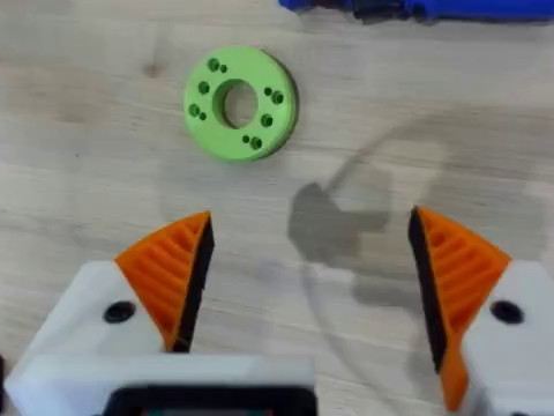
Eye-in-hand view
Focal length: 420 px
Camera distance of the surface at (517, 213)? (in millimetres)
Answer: 297 millimetres
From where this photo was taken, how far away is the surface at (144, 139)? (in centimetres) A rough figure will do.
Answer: 37 centimetres
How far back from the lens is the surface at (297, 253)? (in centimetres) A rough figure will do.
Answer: 35 centimetres
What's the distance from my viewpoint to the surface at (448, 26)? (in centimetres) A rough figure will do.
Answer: 29 centimetres
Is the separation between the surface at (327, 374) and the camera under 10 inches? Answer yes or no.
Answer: No
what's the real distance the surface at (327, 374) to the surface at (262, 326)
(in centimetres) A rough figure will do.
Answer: 7 centimetres
